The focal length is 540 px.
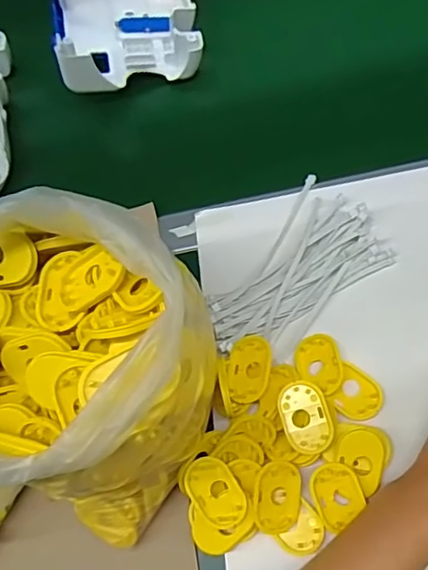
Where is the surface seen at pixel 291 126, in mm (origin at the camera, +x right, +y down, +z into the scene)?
(92, -178, 654)

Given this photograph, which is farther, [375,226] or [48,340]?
[375,226]

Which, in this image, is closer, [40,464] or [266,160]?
[40,464]

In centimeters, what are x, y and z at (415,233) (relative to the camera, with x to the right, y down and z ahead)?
(17.1, -4.1, 45.7)

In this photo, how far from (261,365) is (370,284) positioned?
11.6cm

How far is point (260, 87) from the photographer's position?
25.08 inches

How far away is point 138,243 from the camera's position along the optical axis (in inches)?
11.37

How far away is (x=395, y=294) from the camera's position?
0.45 m

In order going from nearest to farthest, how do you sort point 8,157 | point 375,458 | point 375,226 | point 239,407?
point 375,458, point 239,407, point 375,226, point 8,157

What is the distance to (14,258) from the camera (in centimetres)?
37.8

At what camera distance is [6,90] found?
621 millimetres

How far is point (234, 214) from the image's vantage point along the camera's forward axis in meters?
0.51

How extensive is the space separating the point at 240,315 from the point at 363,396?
0.397 ft

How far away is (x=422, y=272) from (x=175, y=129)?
1.097ft

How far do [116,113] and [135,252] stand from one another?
0.39 metres

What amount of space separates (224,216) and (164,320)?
0.24m

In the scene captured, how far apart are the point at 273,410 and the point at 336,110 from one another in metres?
0.40

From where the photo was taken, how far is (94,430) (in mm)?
274

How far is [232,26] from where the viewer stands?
613 millimetres

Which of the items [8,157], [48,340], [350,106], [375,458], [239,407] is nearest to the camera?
[48,340]

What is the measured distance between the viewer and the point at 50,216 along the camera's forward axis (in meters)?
0.32

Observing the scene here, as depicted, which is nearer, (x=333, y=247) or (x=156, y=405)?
(x=156, y=405)

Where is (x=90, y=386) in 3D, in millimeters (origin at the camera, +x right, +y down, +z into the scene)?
(-66, 56, 292)
